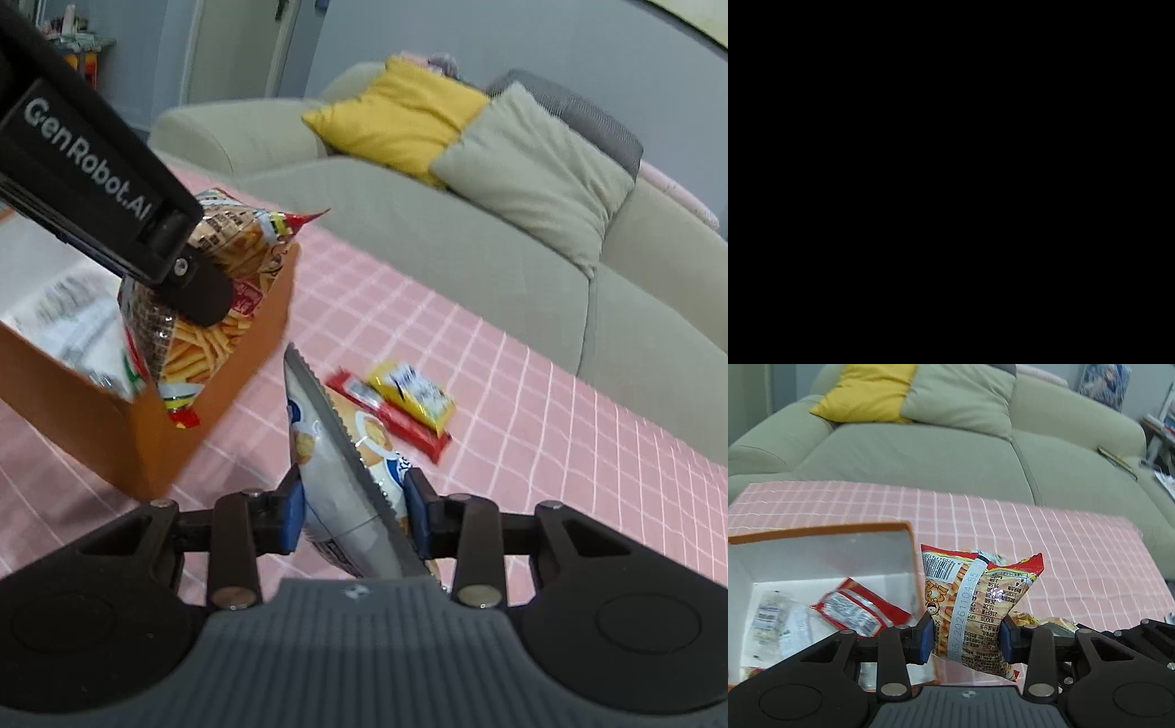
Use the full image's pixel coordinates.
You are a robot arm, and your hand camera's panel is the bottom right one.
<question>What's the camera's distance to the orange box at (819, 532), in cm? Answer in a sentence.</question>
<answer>From the lens, the orange box at (819, 532) is about 30.3 centimetres away.</answer>
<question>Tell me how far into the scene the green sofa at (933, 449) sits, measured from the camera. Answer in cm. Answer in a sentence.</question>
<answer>Measured from the camera, the green sofa at (933, 449) is 73.3 centimetres away.</answer>
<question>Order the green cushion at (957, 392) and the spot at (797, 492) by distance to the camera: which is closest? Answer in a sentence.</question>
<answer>Of the green cushion at (957, 392) and the spot at (797, 492), nearest the camera position is the spot at (797, 492).</answer>
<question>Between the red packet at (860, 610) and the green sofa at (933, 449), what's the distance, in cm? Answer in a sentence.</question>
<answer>The straight-line distance between the red packet at (860, 610) and the green sofa at (933, 449) is 57.3 centimetres.</answer>
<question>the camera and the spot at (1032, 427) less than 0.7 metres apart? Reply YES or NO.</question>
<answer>NO.</answer>
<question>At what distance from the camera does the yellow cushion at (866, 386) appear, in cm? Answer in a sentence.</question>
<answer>Along the camera's viewing axis, the yellow cushion at (866, 386) is 81.5 centimetres out.</answer>
